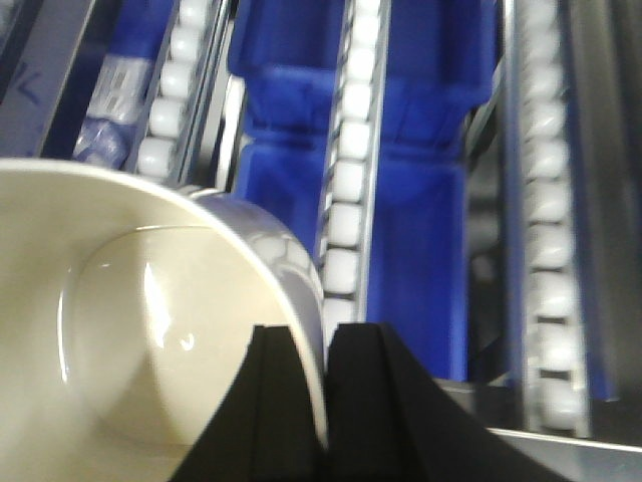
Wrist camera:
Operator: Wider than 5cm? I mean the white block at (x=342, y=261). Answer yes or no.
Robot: No
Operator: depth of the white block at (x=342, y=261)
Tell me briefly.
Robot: 35.9cm, roughly.
